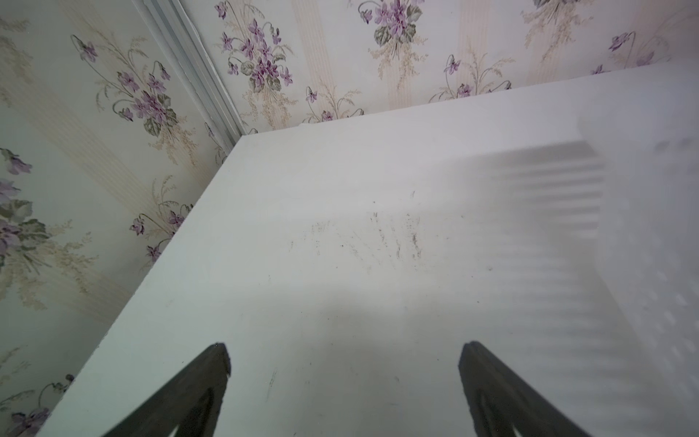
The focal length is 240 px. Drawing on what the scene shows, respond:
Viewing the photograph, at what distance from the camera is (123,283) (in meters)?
0.30

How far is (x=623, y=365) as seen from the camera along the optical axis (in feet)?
0.43

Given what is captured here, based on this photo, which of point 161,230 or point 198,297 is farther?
point 161,230

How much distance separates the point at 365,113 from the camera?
42.9cm

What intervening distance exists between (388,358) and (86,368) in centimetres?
26.3

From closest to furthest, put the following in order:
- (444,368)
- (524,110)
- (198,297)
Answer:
1. (444,368)
2. (198,297)
3. (524,110)

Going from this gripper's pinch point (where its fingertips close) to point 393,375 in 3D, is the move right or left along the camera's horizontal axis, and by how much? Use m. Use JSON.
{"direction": "right", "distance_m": 0.031}

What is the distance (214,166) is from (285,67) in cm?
20.6

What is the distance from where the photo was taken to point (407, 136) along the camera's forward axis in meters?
0.33

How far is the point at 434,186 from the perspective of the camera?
0.26m

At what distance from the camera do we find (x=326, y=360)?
17.4 centimetres

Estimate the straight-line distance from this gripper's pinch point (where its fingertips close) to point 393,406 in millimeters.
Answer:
84

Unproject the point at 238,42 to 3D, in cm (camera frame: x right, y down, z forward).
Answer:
(-16.6, -25.2, 38.1)

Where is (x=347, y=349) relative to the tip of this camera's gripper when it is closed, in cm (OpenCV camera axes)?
(0.2, 4.0, 8.1)

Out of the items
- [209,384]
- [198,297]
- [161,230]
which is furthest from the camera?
[161,230]

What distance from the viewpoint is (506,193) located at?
23.3 cm

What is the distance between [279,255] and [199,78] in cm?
33.7

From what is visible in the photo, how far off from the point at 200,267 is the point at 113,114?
21.3 cm

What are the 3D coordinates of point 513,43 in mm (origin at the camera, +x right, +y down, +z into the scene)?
(238, -227, 344)

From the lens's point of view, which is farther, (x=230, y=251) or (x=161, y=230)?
(x=161, y=230)

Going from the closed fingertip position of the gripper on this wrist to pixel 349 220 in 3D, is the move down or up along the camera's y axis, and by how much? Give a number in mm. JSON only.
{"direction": "up", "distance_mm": 46}

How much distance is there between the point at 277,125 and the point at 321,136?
0.404 ft

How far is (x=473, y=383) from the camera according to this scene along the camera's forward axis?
86 millimetres

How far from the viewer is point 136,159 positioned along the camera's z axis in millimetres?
321

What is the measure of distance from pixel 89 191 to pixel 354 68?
0.37 metres

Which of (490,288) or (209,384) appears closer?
(209,384)

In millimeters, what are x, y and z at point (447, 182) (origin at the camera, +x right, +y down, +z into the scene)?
(110, -33, 262)
